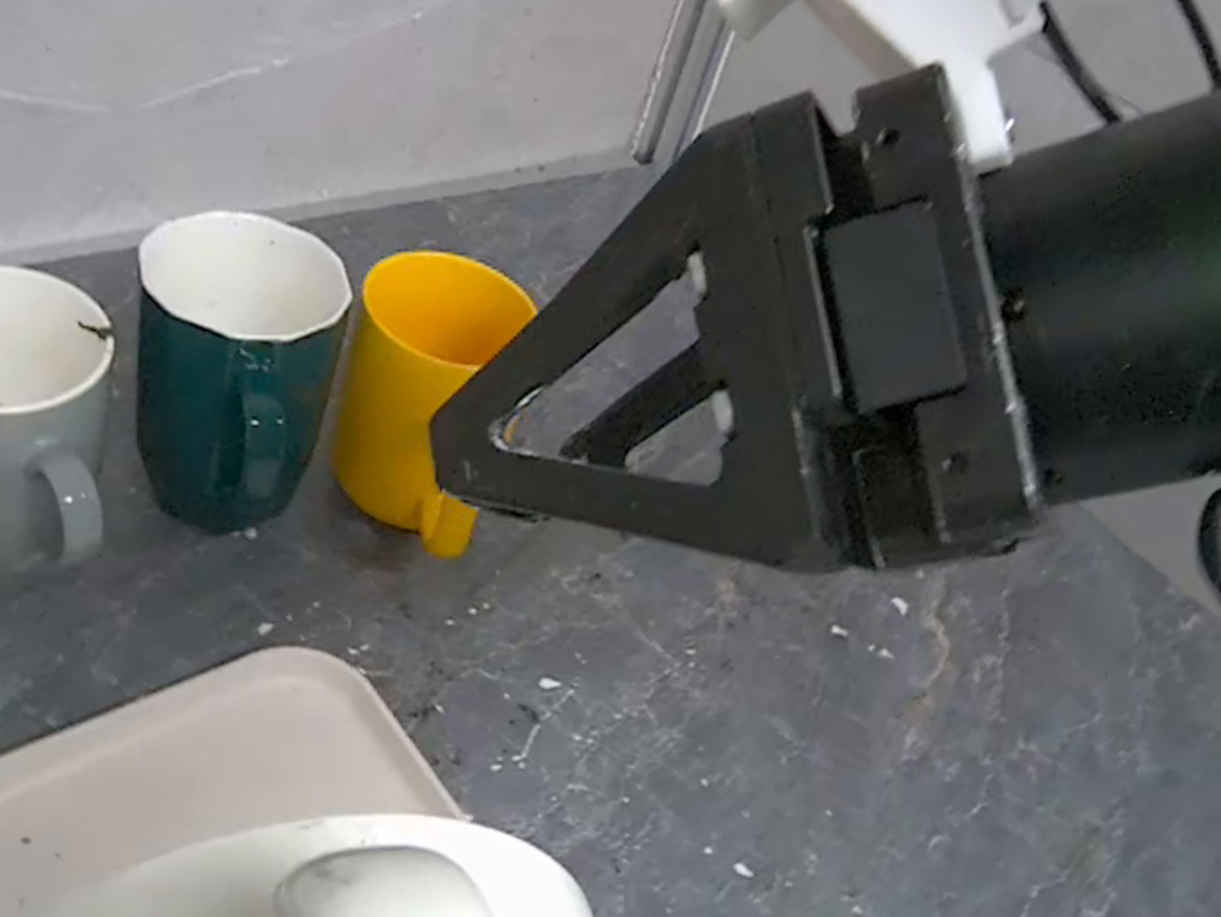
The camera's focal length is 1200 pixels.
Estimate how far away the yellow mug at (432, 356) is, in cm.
51.7
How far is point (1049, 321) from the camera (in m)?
0.183
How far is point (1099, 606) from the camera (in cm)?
64.7
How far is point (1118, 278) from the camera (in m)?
0.178
